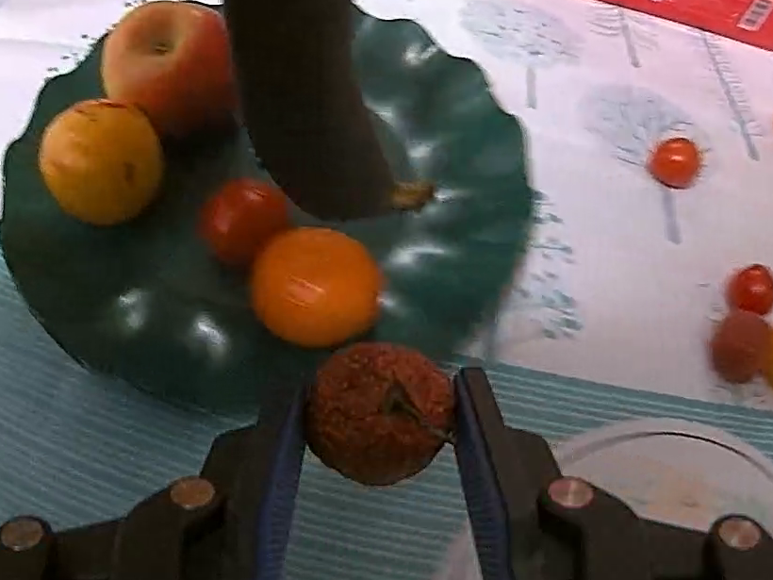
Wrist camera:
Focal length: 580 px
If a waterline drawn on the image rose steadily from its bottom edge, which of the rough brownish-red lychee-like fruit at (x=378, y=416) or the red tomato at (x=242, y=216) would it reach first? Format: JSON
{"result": "the rough brownish-red lychee-like fruit"}

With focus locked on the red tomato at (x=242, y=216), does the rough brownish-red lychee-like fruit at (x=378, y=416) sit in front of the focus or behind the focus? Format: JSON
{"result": "in front of the focus"}

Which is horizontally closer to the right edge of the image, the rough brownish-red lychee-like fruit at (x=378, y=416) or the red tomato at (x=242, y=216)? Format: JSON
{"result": "the rough brownish-red lychee-like fruit"}

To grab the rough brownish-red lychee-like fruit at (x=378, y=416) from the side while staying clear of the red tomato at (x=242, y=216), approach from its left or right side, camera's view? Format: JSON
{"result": "right"}

